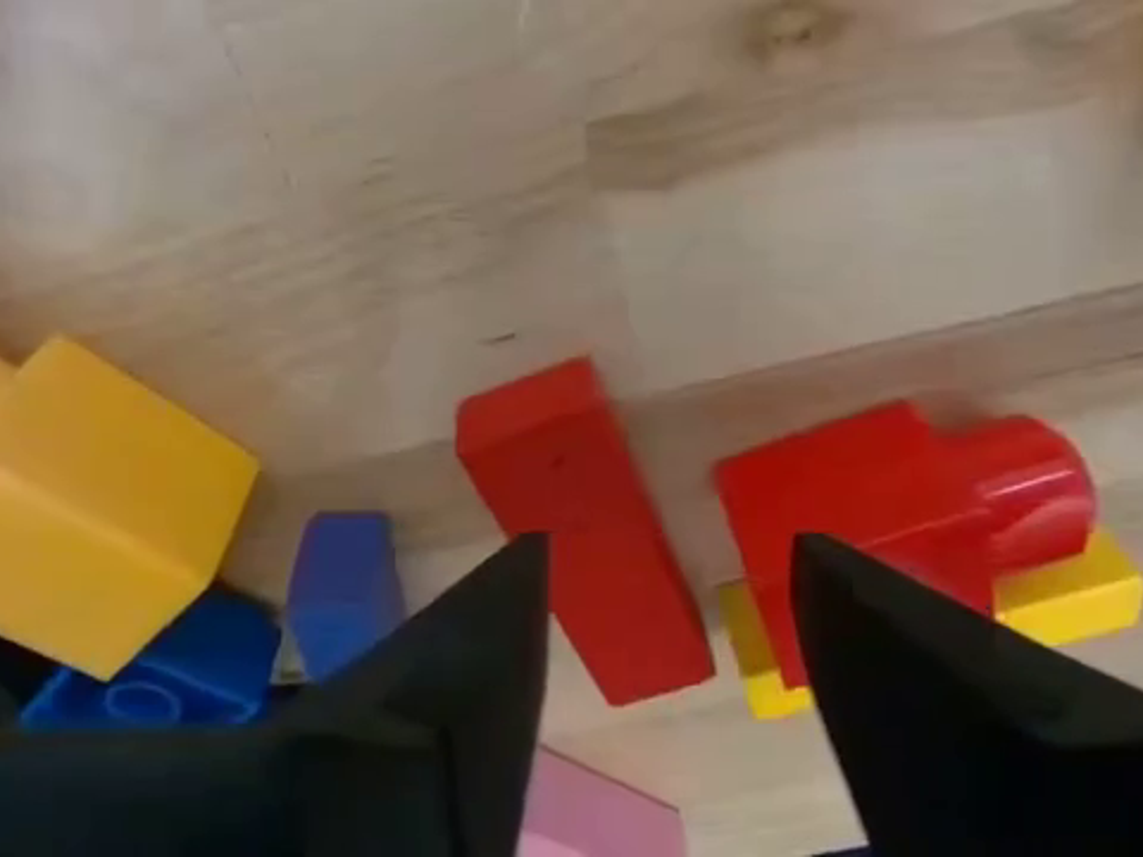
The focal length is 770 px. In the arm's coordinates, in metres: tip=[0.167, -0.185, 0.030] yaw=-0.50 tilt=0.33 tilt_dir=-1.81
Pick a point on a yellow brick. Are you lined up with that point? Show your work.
Yellow brick: pixel (1075, 593)
Going straight down, the gripper lands at: (642, 471)
Gap right in the picture ~ 0.079 m
Gap up in the picture ~ -0.028 m
Picture right, in the arm's axes = (cos(yaw), sin(yaw)) = (cos(-0.50), sin(-0.50)) = (0.878, -0.479)
Picture up, in the arm's axes = (-sin(yaw), cos(yaw)) = (0.479, 0.878)
Move = gap right * picture right + gap up * picture up = 0.079 * (0.878, -0.479) + (-0.028) * (0.479, 0.878) = (0.056, -0.062) m
Target = tip + move = (0.167, -0.185) + (0.056, -0.062) = (0.223, -0.247) m
Distance to move = sqrt(0.056**2 + (-0.062)**2) = 0.084 m
Lined up (within 0.02 m)? 0.084 >= 0.02, so no
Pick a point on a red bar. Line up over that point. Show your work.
Red bar: pixel (584, 529)
Going straight down, the gripper lands at: (642, 471)
Gap right in the picture ~ -0.010 m
Gap up in the picture ~ -0.011 m
Picture right, in the arm's axes = (cos(yaw), sin(yaw)) = (cos(-0.50), sin(-0.50)) = (0.878, -0.479)
Picture up, in the arm's axes = (-sin(yaw), cos(yaw)) = (0.479, 0.878)
Move = gap right * picture right + gap up * picture up = -0.010 * (0.878, -0.479) + (-0.011) * (0.479, 0.878) = (-0.014, -0.005) m
Target = tip + move = (0.167, -0.185) + (-0.014, -0.005) = (0.153, -0.190) m
Distance to move = sqrt((-0.014)**2 + (-0.005)**2) = 0.015 m
Already lined up (within 0.02 m)? 0.015 < 0.02, so yes
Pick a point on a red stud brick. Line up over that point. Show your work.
Red stud brick: pixel (908, 505)
Going straight down, the gripper lands at: (642, 471)
Gap right in the picture ~ 0.043 m
Gap up in the picture ~ -0.006 m
Picture right, in the arm's axes = (cos(yaw), sin(yaw)) = (cos(-0.50), sin(-0.50)) = (0.878, -0.479)
Picture up, in the arm's axes = (-sin(yaw), cos(yaw)) = (0.479, 0.878)
Move = gap right * picture right + gap up * picture up = 0.043 * (0.878, -0.479) + (-0.006) * (0.479, 0.878) = (0.035, -0.026) m
Target = tip + move = (0.167, -0.185) + (0.035, -0.026) = (0.202, -0.211) m
Distance to move = sqrt(0.035**2 + (-0.026)**2) = 0.044 m
Already lined up (within 0.02 m)? 0.044 >= 0.02, so no
